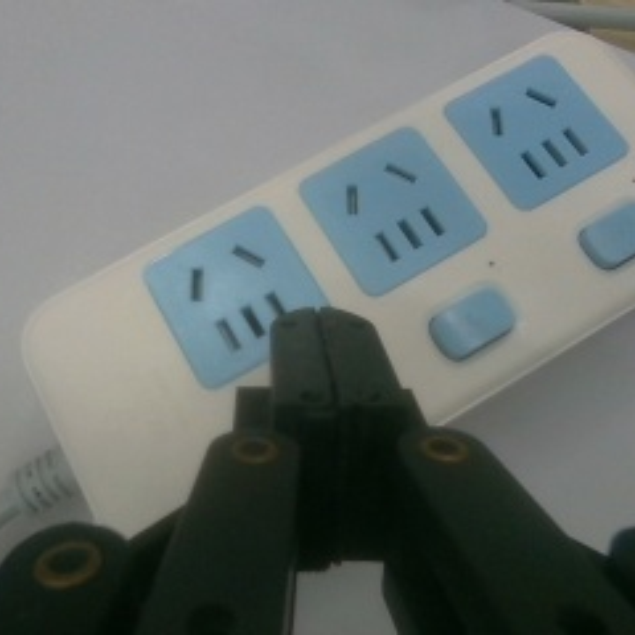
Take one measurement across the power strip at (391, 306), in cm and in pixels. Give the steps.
Physical size ≈ 6.9 cm
Endpoints: (313, 160), (451, 419)
Apparent size = √((451 − 313)² + (419 − 160)²) = 293 px
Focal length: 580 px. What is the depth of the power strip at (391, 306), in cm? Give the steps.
Distance from the camera = focal length × physical size / apparent size = 580 × 6.9 / 293 = 13.7 cm
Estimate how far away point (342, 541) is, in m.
0.08
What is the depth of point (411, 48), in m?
0.18
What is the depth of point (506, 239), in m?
0.13
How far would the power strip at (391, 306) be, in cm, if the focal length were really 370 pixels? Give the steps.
Distance from the camera = focal length × physical size / apparent size = 370 × 6.9 / 293 = 8.7 cm
